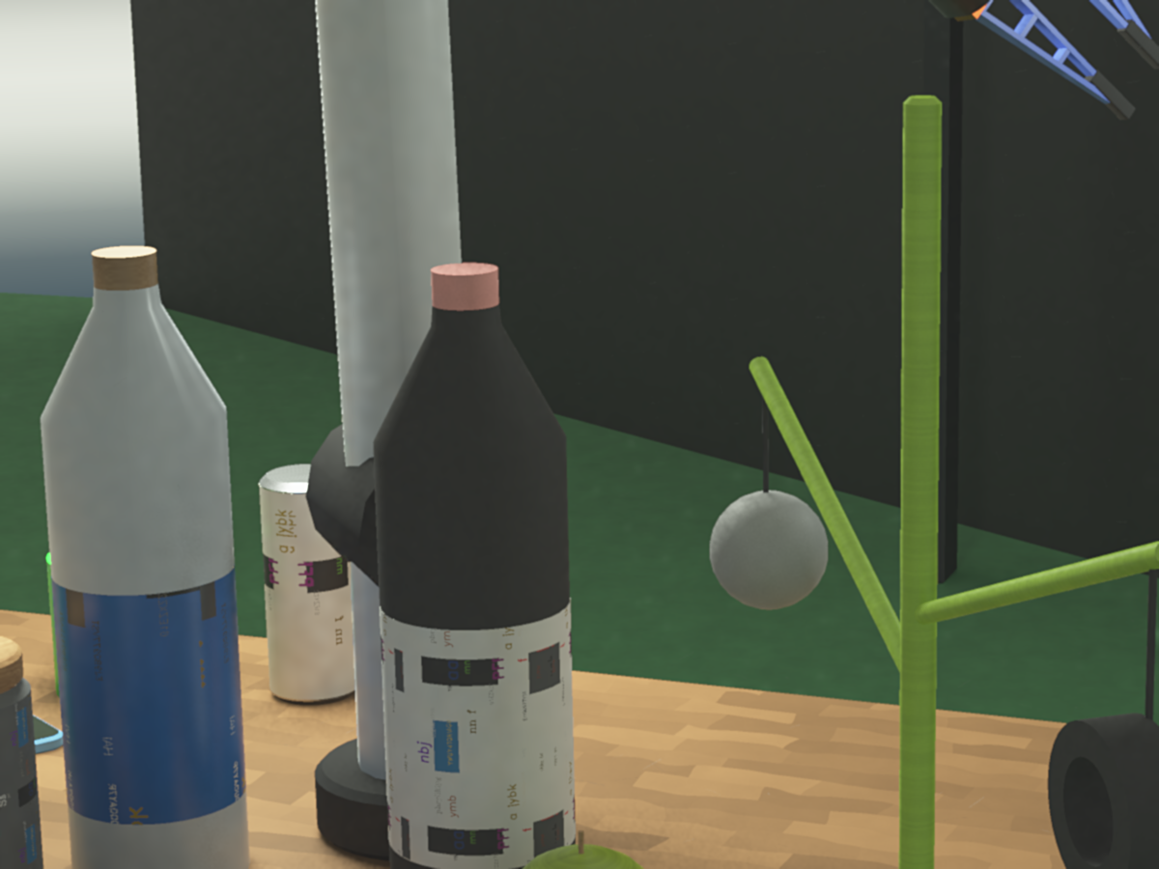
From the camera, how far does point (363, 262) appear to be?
4.350ft

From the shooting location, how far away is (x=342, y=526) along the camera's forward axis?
1354mm

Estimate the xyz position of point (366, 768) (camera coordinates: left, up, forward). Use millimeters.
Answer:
(108, -169, 1399)

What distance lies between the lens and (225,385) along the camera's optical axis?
563.1 cm

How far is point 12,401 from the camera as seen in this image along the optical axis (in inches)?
217.85

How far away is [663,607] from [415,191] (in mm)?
2795

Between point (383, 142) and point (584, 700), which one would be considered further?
point (584, 700)

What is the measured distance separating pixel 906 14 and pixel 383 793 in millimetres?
3203

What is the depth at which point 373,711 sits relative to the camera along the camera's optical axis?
1.39 metres

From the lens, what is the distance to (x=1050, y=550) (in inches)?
170.43

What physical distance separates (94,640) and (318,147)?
4590 mm

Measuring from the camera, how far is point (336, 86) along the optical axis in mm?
1311

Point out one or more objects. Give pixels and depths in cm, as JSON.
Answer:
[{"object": "can", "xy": [303, 598], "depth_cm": 159.1}, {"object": "ball", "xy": [769, 549], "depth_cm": 109.9}]

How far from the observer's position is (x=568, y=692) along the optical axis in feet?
4.17

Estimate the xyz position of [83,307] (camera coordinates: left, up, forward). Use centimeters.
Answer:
(116.8, 29.9, 649.7)

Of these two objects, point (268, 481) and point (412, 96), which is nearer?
point (412, 96)

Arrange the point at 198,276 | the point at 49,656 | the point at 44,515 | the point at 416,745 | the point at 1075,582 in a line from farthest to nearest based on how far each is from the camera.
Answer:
the point at 198,276, the point at 44,515, the point at 49,656, the point at 416,745, the point at 1075,582

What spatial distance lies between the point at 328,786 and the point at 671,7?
359.4cm
